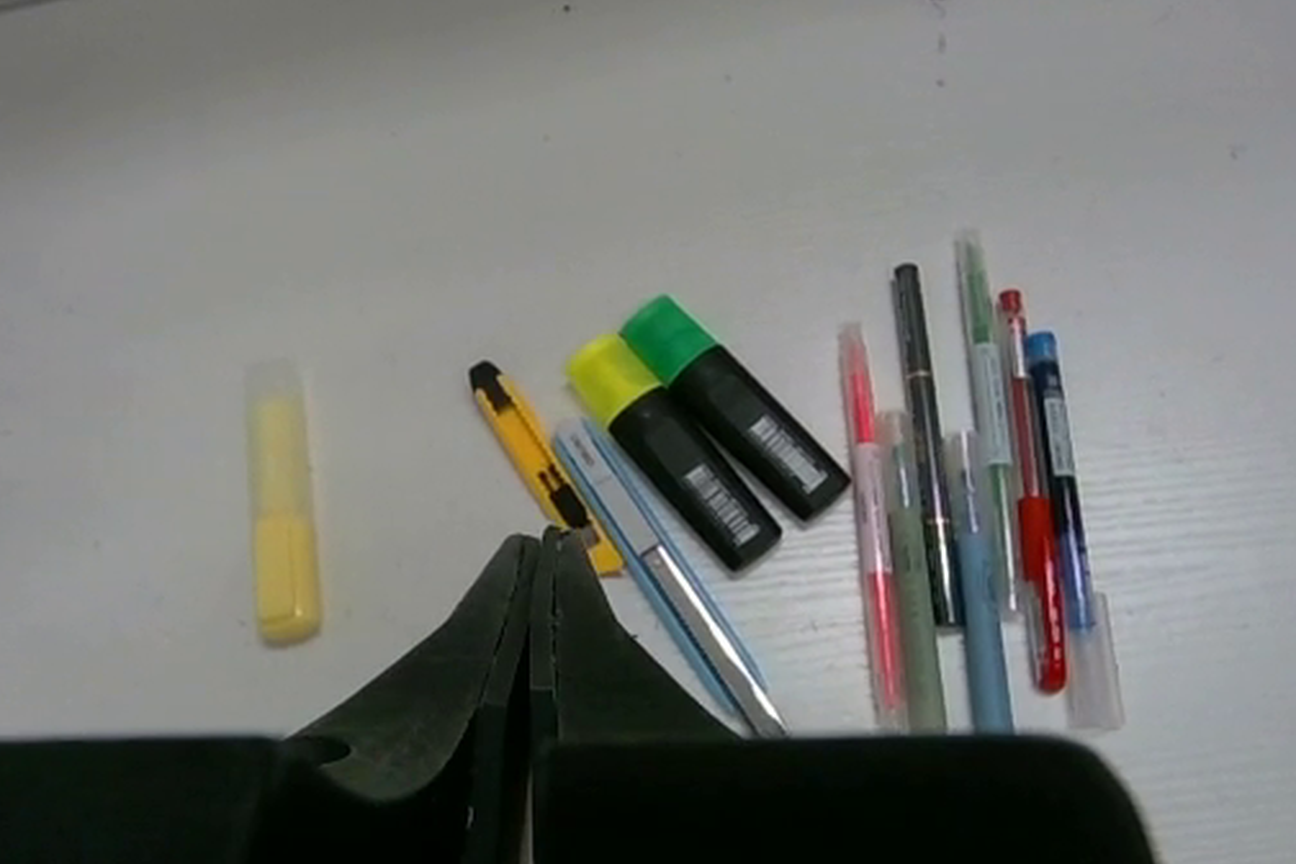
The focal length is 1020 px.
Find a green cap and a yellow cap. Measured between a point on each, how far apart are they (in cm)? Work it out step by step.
Green cap: pixel (662, 335), depth ~ 39.4 cm
Yellow cap: pixel (610, 369), depth ~ 39.4 cm
Offset in the image plane ~ 2.4 cm
Depth offset = 39.4 - 39.4 = 0.0 cm
Straight-line distance = sqrt(offset in the image plane**2 + depth offset**2) = sqrt(2.4**2 + 0.0**2) = 2.4 cm
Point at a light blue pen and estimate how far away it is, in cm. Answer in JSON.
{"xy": [669, 572], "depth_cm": 36.6}
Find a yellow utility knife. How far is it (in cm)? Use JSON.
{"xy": [536, 464], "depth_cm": 39.4}
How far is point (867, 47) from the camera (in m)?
0.452
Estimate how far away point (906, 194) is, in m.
0.418
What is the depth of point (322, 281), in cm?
45.5
